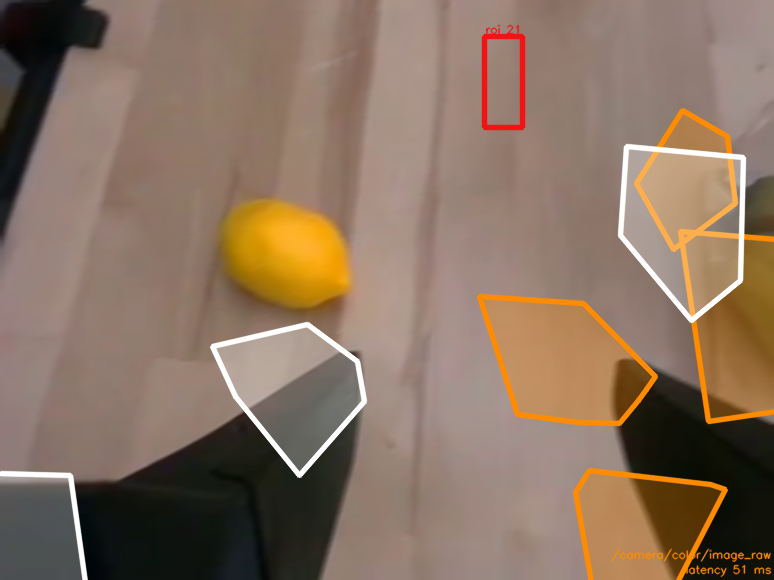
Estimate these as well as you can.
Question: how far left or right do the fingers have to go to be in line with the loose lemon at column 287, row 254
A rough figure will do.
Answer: 85 mm left

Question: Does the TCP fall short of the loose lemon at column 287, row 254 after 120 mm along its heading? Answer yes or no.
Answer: yes

